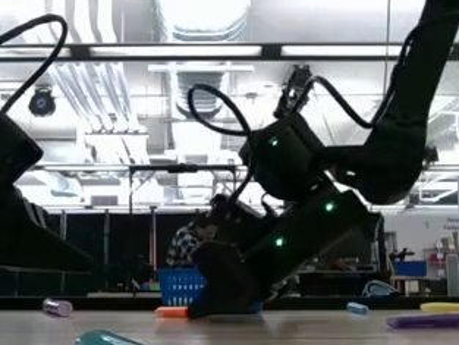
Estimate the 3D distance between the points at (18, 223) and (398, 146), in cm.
33.1
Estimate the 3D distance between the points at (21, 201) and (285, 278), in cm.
26.3
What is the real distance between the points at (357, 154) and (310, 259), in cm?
10.9
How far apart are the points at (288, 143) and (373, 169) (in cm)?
8.5
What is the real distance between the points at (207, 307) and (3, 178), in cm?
24.0
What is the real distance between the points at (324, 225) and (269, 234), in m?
0.056
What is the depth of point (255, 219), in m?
0.491
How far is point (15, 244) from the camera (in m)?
0.372
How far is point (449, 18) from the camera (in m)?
0.444
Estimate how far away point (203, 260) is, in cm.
43.5
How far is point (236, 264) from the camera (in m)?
0.445
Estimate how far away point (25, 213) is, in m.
0.369
